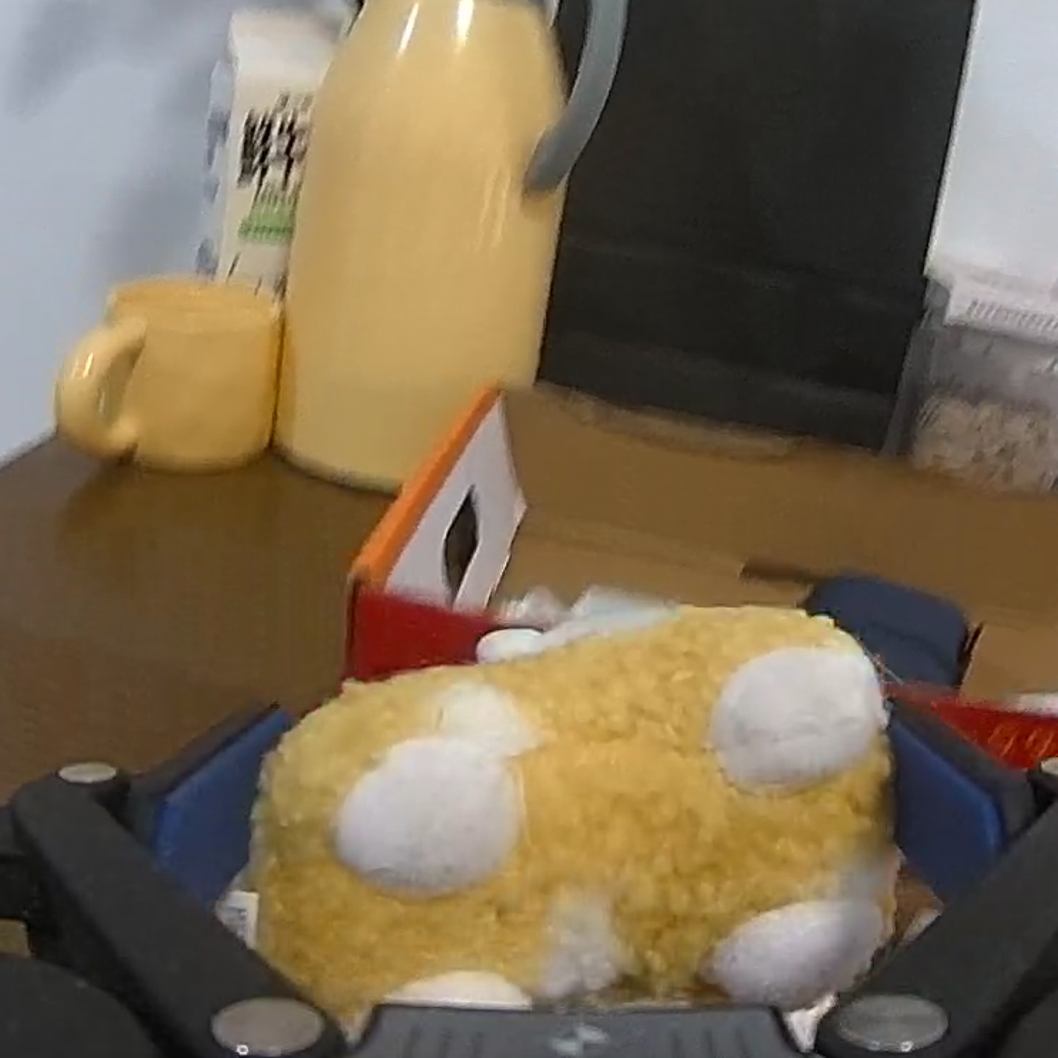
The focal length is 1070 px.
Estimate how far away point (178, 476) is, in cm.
50.2
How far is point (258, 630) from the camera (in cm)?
38.3
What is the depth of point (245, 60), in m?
0.560
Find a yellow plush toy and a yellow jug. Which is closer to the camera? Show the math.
Yellow plush toy: at (656, 810), depth ≈ 12.0 cm
Yellow jug: at (449, 129), depth ≈ 48.7 cm
Compare the depths: 12.0 < 48.7
Closer to the camera: yellow plush toy
